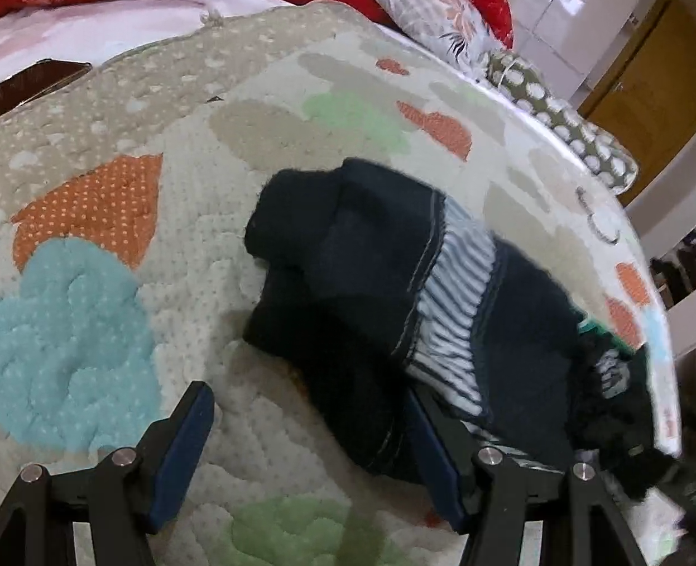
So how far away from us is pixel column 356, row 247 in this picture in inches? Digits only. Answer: 5.1
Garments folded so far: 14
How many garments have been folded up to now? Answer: So far, 14 garments have been folded.
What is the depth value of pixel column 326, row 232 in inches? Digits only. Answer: 5.1
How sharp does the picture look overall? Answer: Somewhat soft, with blur at the right edge.
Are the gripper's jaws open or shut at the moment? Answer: The gripper in front looks open, with a clear gap between its fingers.
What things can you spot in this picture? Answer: I can see dark clothing with a striped band, a patterned quilt, some cushions or pillows, a dark brown object at the left edge, a wooden door or panel and black gripper fingers.
